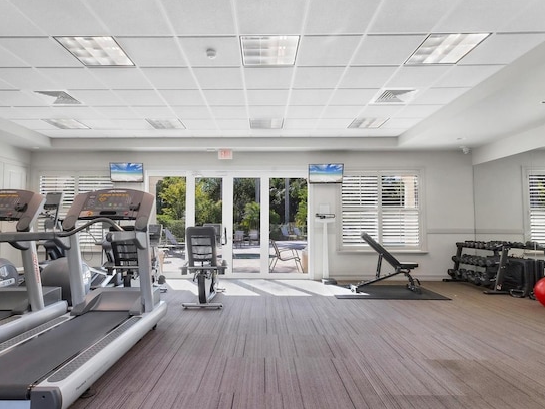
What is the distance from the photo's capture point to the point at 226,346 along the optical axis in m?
3.20

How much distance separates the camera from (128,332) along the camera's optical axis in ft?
9.22

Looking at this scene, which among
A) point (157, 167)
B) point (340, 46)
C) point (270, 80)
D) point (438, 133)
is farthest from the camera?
point (157, 167)

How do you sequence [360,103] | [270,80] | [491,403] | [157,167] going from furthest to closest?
[157,167], [360,103], [270,80], [491,403]

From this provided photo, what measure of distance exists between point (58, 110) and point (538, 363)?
6898 mm

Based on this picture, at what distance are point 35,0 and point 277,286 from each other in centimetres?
546

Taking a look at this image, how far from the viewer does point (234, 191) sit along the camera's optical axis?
722cm

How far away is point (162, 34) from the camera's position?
3025 mm

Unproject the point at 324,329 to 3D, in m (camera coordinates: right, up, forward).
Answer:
(0.61, -1.49, 3.77)

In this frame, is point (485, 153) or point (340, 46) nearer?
point (340, 46)

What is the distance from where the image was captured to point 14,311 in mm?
3069

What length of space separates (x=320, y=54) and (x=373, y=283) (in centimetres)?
472

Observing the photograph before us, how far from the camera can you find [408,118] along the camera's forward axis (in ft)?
18.5

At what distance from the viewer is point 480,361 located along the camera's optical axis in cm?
297

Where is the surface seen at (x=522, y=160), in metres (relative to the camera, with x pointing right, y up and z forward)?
(4.76, 0.83, 6.30)

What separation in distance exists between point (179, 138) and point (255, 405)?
5637 mm

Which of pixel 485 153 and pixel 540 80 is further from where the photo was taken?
pixel 485 153

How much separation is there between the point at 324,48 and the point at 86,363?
3.53 meters

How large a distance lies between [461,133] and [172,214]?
19.8ft

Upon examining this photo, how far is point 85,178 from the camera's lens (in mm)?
7098

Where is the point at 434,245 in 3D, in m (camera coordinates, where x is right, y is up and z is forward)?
(3.60, -0.91, 7.22)

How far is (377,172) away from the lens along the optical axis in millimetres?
7353

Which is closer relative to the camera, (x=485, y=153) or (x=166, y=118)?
(x=166, y=118)
